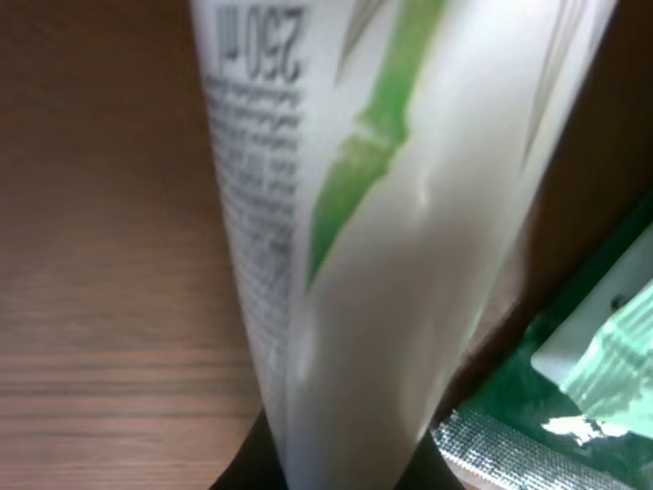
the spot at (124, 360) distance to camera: 15.2 centimetres
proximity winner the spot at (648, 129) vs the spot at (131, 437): the spot at (648, 129)
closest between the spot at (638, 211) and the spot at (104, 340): the spot at (638, 211)
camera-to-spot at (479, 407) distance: 13.2 centimetres
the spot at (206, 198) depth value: 12.7 centimetres
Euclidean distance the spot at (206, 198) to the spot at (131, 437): 10.0 centimetres
